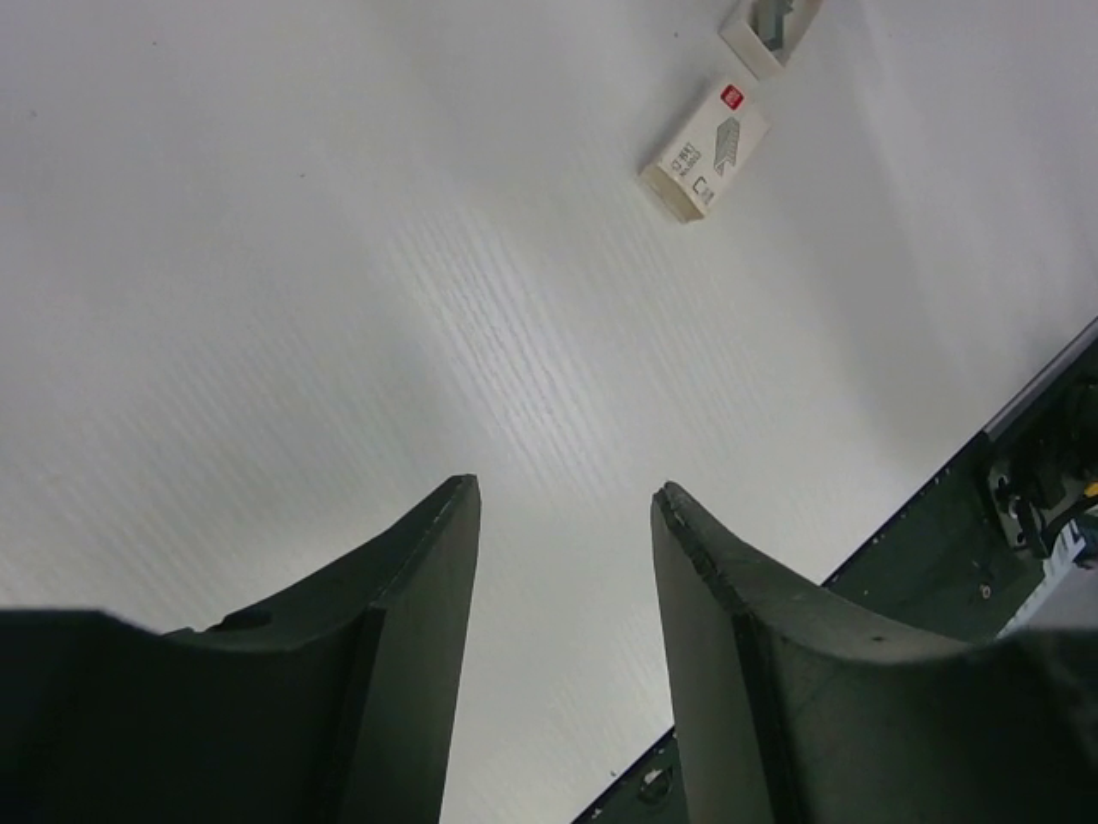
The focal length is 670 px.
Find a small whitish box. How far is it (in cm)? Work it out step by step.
Pixel: (723, 133)
Endpoints: (665, 204), (750, 102)
Apparent size = √((750 − 665)² + (204 − 102)²) = 133 px
Physical size ≈ 5.4 cm
Depth = focal length × physical size ÷ apparent size = 670 × 5.4 ÷ 133 = 27.2 cm
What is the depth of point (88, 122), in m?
0.190
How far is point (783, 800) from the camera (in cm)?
6.6
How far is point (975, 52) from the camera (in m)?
0.358
